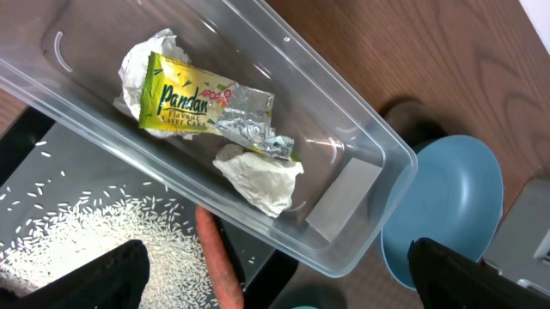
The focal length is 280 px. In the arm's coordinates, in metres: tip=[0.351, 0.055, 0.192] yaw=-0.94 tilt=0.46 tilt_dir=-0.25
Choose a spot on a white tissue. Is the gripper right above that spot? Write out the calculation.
White tissue: at (260, 175)
Going straight down, the gripper lands at: (204, 157)
Offset right in the picture ≈ 0.046 m
Offset up in the picture ≈ -0.013 m
Picture right, in the arm's axes = (cos(yaw), sin(yaw)) = (cos(-0.94), sin(-0.94)) = (0.590, -0.808)
Picture up, in the arm's axes = (-sin(yaw), cos(yaw)) = (0.808, 0.590)
Move = offset right * picture right + offset up * picture up = 0.046 * (0.590, -0.808) + (-0.013) * (0.808, 0.590) = (0.017, -0.045) m
New position = tip + move = (0.351, 0.055) + (0.017, -0.045) = (0.368, 0.010) m
Length of the move = sqrt(0.017^2 + (-0.045)^2) = 0.048 m
Lined up (within 0.02 m)? 0.048 >= 0.02, so no
